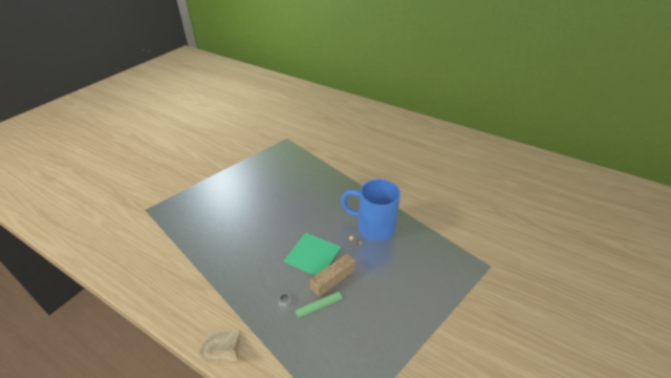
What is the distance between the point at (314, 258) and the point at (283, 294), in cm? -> Approx. 9 centimeters
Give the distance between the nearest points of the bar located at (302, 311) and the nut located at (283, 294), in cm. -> Approx. 2 centimeters
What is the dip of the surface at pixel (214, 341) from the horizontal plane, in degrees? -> Approx. 36°
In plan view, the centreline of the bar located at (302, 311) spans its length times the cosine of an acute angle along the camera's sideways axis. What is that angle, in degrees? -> Approx. 27°
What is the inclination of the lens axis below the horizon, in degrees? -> Approx. 41°
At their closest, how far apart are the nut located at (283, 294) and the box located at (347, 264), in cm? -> Approx. 4 centimeters
